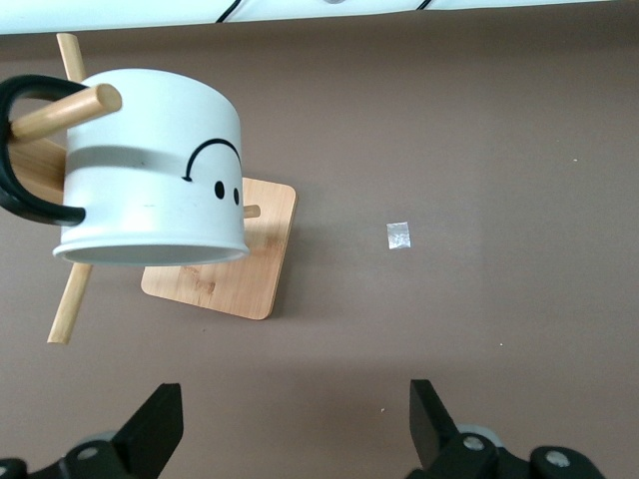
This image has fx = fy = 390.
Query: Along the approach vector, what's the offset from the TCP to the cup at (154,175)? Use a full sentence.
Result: The gripper's remaining advance to be level with the cup at (154,175) is 1.9 centimeters.
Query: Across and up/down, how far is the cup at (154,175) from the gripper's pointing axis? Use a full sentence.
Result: To center the cup at (154,175) on the tool axis, the gripper moves 6.6 centimeters left and 9.2 centimeters up.
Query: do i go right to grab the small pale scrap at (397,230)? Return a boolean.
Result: True
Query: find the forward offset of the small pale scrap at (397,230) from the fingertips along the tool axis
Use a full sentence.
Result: The fingertips would draw even with the small pale scrap at (397,230) after a forward move of 28.7 centimeters.
